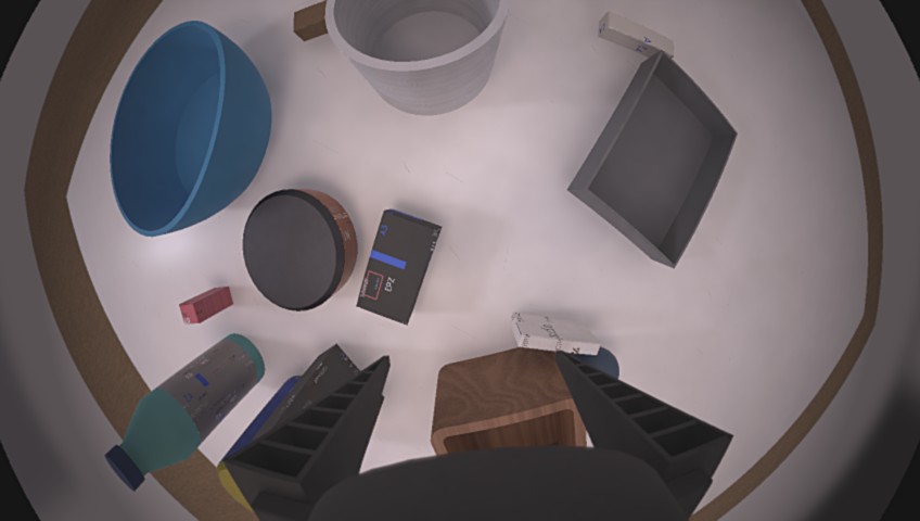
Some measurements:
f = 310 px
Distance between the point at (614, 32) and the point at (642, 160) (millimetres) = 103
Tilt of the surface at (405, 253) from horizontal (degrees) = 0
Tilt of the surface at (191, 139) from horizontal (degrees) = 0
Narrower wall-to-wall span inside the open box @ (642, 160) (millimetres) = 91
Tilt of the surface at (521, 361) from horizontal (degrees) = 90
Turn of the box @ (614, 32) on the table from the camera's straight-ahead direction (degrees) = 81
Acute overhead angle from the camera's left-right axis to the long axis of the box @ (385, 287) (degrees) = 70
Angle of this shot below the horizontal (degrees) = 78
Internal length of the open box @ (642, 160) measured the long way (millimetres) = 130
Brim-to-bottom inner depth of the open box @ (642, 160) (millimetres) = 29
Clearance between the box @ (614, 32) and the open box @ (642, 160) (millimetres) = 8
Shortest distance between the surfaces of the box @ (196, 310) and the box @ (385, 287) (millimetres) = 136
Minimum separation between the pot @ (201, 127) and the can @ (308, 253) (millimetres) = 22
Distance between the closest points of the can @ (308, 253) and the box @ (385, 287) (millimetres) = 13
